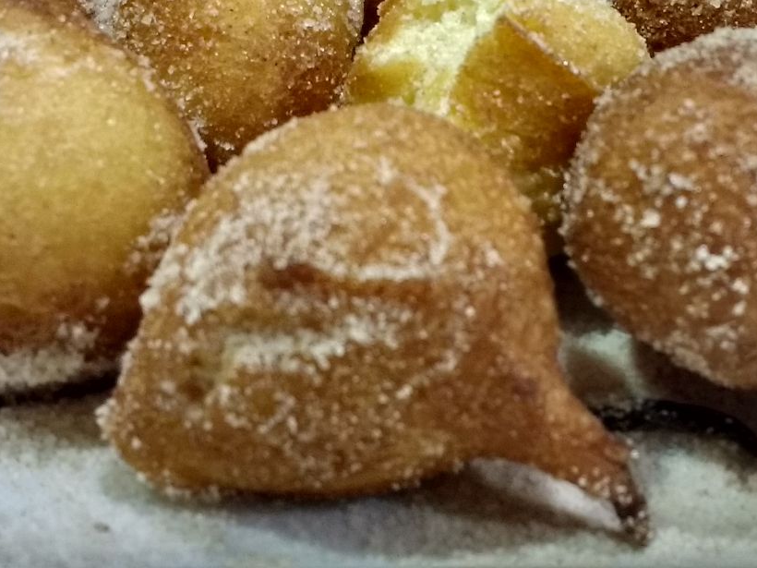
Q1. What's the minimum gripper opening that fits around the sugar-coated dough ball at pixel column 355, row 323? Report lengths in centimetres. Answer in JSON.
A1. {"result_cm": 4.0}

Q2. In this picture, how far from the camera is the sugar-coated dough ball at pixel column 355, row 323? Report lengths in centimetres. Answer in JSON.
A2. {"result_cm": 18.9}

